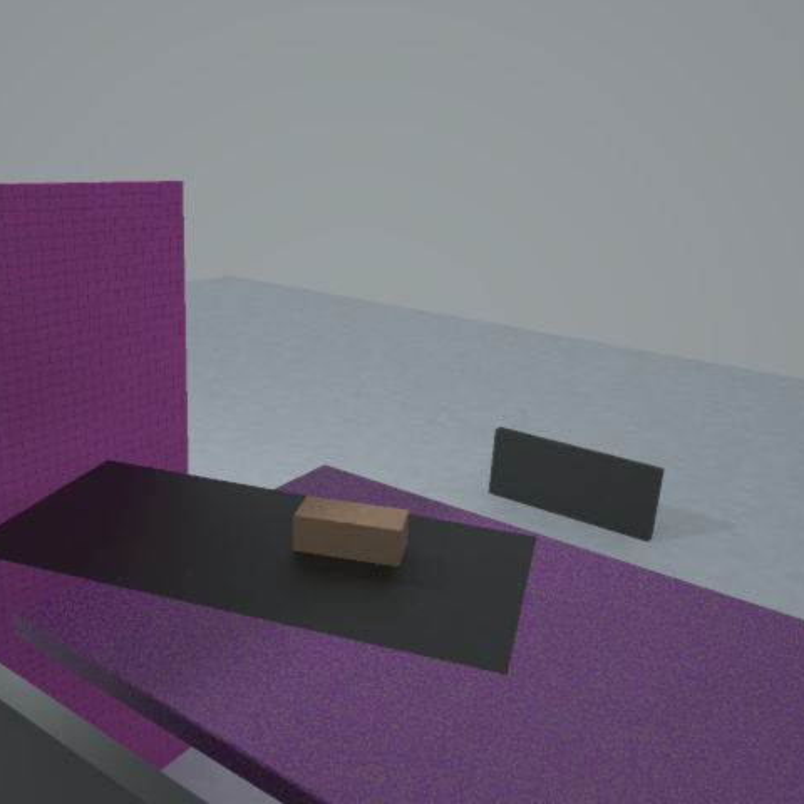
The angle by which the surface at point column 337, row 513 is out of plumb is 88°.
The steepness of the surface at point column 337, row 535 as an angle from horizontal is 90°.
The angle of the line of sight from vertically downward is 72°.
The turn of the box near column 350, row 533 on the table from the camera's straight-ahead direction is 82°.
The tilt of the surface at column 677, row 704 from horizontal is 0°.
